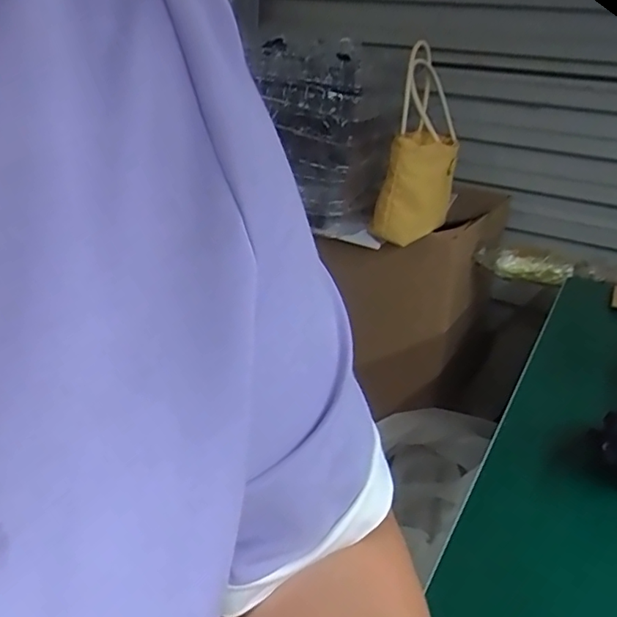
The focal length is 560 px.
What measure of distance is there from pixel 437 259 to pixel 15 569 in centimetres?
69.9

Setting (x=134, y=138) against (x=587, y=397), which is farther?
(x=587, y=397)

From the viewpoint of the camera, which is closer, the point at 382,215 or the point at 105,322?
the point at 105,322

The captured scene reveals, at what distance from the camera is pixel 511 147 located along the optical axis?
3.151 feet

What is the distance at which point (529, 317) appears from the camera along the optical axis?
1019 mm

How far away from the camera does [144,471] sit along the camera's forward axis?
154mm

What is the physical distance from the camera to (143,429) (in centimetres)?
15.3

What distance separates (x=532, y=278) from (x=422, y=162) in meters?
0.24

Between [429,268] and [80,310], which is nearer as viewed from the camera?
[80,310]

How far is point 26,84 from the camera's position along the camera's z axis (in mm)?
137

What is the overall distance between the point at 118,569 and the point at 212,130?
12.4cm

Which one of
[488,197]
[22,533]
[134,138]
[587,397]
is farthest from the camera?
[488,197]

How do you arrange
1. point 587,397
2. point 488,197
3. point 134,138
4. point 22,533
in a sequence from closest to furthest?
1. point 22,533
2. point 134,138
3. point 587,397
4. point 488,197

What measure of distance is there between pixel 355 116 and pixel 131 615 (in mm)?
667

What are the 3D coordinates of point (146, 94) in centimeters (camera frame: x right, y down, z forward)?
(-4.5, -6.0, 15.6)

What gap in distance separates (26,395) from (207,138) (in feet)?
0.28

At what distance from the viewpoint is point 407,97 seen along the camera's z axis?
2.452ft

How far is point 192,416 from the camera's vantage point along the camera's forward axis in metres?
0.16

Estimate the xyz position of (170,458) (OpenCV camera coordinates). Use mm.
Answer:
(-39, 42, 157)

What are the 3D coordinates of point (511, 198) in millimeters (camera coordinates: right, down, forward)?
(379, -206, 1040)

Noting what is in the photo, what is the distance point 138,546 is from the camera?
151 millimetres

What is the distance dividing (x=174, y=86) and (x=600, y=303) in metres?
0.70

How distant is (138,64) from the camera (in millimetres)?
156
